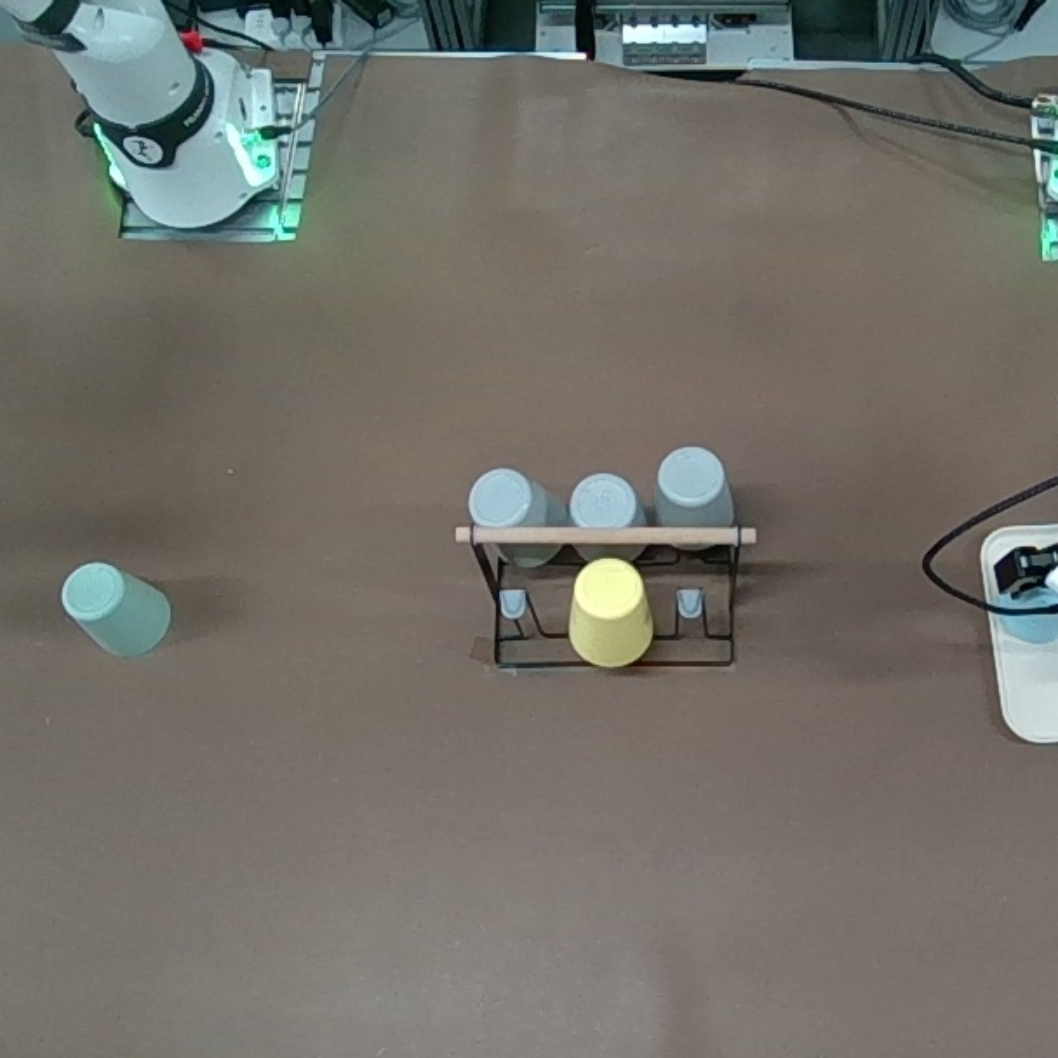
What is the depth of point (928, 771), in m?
1.072
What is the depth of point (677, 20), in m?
2.203
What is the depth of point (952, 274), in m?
1.250
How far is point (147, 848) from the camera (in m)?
1.049
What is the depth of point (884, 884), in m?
1.039
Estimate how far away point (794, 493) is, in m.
1.168
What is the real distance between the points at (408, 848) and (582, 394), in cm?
50.1
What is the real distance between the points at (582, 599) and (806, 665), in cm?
26.3
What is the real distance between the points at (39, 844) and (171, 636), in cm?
22.4
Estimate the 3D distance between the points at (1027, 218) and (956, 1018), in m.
0.866
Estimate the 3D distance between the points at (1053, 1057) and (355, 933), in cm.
62.7
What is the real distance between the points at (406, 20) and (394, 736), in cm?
176.0
